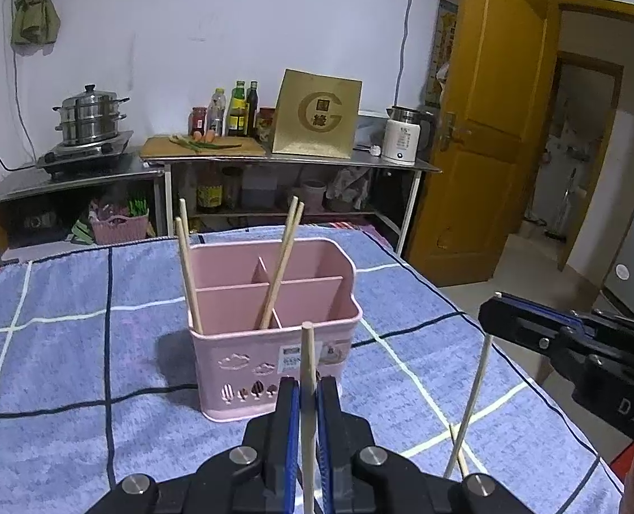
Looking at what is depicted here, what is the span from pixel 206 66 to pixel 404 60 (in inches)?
39.03

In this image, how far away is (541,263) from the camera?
2644 mm

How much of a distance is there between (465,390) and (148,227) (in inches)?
44.66

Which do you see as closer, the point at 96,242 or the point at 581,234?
the point at 96,242

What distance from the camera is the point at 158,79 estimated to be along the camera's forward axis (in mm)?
1271

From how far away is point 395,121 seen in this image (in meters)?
1.298

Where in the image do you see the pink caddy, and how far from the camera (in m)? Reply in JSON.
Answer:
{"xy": [277, 354], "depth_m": 0.279}

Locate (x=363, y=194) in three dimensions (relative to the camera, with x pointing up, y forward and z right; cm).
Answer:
(31.3, 169.9, 22.7)

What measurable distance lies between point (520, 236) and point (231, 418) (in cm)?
359.4

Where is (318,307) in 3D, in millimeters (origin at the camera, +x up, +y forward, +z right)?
(-48, 328, 2)

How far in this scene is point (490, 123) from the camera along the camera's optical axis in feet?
4.950

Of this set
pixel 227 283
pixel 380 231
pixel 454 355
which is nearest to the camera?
pixel 227 283

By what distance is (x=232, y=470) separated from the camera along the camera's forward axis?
0.226ft

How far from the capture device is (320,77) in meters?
1.089

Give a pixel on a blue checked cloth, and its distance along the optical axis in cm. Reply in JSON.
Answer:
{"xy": [31, 354], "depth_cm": 30.3}

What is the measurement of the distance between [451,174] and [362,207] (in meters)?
0.486

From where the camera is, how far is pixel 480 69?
1331 mm

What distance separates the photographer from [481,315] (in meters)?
0.161
